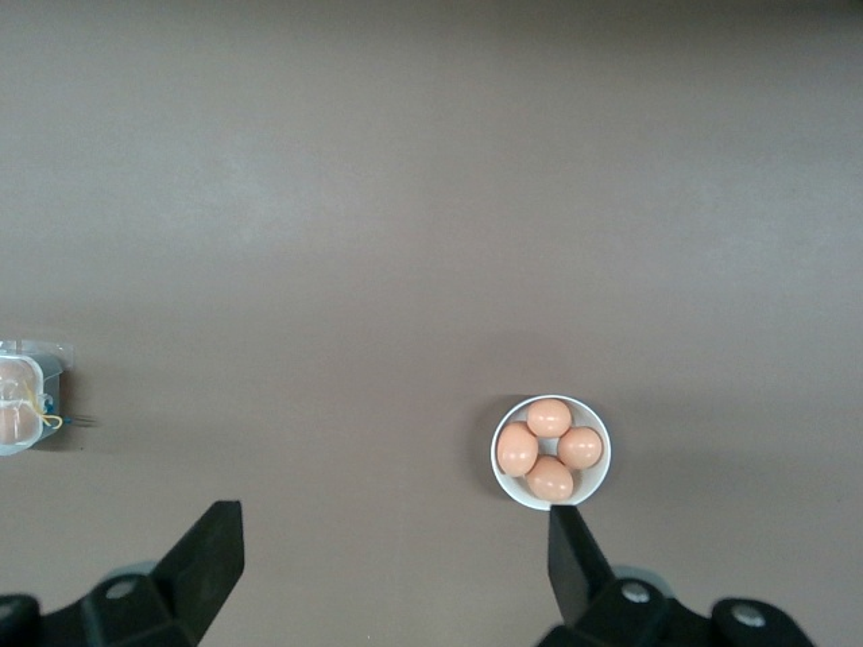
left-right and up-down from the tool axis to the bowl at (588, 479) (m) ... right by 0.17 / down by 0.14
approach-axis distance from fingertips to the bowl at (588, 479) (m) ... 0.35
